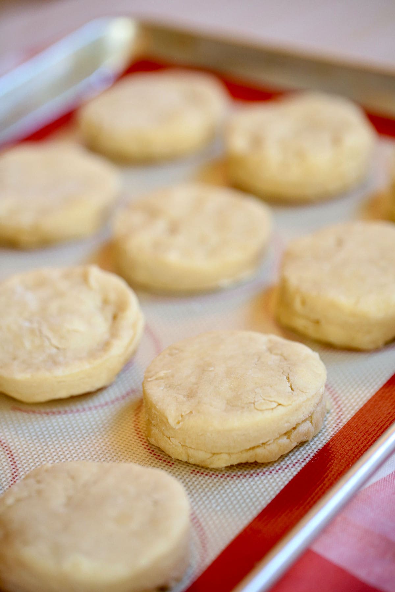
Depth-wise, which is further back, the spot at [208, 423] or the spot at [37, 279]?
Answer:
The spot at [37, 279].
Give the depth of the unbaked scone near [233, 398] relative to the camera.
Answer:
36.9 cm.
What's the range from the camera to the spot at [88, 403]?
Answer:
40.6 cm.
